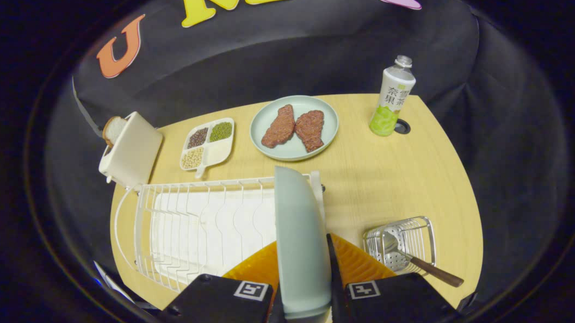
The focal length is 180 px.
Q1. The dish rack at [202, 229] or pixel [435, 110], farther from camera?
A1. Pixel [435, 110]

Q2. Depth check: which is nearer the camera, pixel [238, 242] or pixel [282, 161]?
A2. Pixel [238, 242]

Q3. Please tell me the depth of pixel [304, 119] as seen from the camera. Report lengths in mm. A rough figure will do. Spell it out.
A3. Four hundred twenty-three millimetres

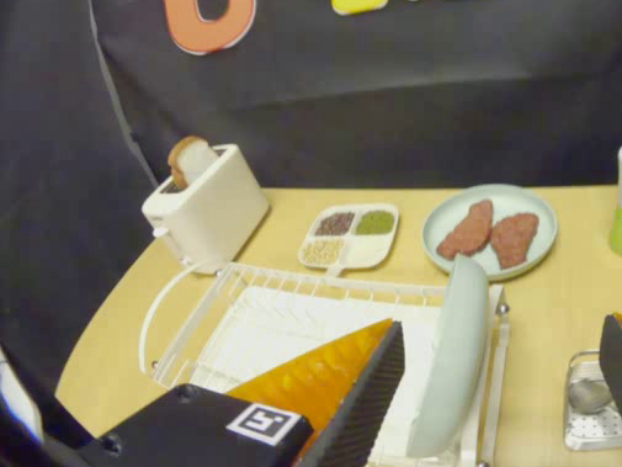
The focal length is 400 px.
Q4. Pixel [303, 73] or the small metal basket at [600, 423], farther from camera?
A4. Pixel [303, 73]

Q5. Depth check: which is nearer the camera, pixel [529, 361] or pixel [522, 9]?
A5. Pixel [529, 361]

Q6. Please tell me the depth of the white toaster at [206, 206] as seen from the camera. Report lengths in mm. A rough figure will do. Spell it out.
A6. Six hundred seventy-five millimetres

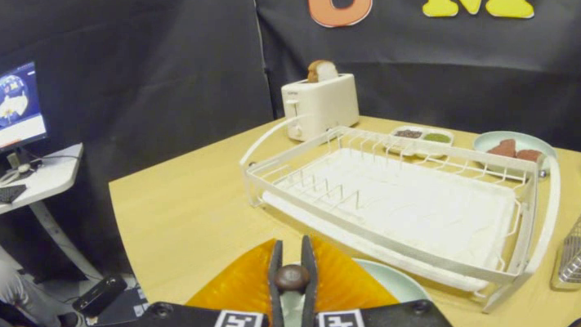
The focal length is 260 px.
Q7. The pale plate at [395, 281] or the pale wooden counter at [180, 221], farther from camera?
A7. The pale wooden counter

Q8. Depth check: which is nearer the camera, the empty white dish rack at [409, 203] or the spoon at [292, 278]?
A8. The spoon

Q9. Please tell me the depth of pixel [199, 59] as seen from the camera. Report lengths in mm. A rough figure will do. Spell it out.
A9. Eight hundred fifty-nine millimetres

